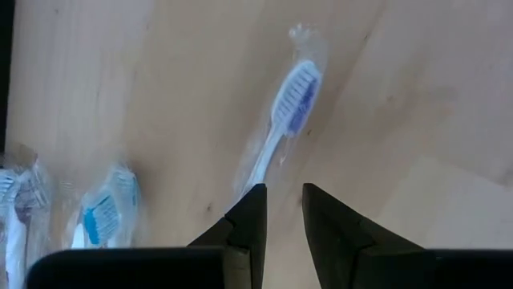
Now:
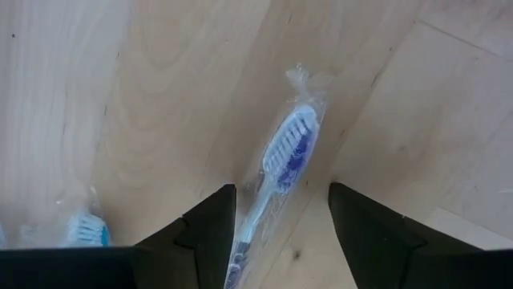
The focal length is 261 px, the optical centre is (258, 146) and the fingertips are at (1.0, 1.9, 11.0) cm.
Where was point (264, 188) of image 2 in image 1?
[275, 132]
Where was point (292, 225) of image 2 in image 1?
[299, 168]
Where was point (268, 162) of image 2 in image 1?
[277, 110]
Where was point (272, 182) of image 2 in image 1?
[282, 126]
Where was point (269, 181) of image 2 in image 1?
[279, 125]
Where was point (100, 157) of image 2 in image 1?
[130, 115]
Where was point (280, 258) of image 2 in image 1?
[287, 203]
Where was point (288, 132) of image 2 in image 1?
[294, 84]
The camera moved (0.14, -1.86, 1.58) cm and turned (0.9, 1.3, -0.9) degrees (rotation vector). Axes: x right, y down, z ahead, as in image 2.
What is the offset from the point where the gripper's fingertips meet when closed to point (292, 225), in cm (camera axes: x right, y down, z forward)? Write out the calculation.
Match in image 1: (299, 168)
Lens distortion: small
Without the rotation = (299, 168) rotated by (-0.9, -1.3, 0.9) degrees = (293, 173)
Disparity in y = 173 − 225 = -52 px
Pixels from centre = 173 − 146 = 27 px
Depth = (focal length × move down − pixels from centre × move ahead) / disparity = (261 × (-1.86) − 27 × 1.58) / (-52) = (-485.46 − 42.66) / (-52) = -528.12 / (-52) = 10.2 cm
Right of the camera = (x − centre x) × depth / focal length = (292 − 258) × 10.2 / 261 = 1.3 cm
Down from the camera = (y − centre y) × depth / focal length = (225 − 146) × 10.2 / 261 = 3.1 cm
Offset = (right, down, depth) − fingertips = (1.3, 3.1, 10.2) − (1.0, 1.9, 11.0) = (0.3, 1.2, -0.8) cm
Would closing now pinch that exact spot? yes
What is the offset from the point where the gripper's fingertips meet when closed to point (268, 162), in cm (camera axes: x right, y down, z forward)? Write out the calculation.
Match in image 1: (277, 110)
Lens distortion: small
Without the rotation = (277, 110) rotated by (-0.9, -1.3, 0.9) degrees = (272, 114)
Disparity in y = 114 − 162 = -48 px
Pixels from centre = 114 − 146 = -32 px
Depth = (focal length × move down − pixels from centre × move ahead) / disparity = (261 × (-1.86) − (-32) × 1.58) / (-48) = (-485.46 − (-50.56)) / (-48) = -434.9 / (-48) = 9.1 cm
Right of the camera = (x − centre x) × depth / focal length = (268 − 258) × 9.1 / 261 = 0.3 cm
Down from the camera = (y − centre y) × depth / focal length = (162 − 146) × 9.1 / 261 = 0.6 cm
Offset = (right, down, depth) − fingertips = (0.3, 0.6, 9.1) − (1.0, 1.9, 11.0) = (-0.7, -1.3, -1.9) cm
Would closing now pinch that exact spot? no
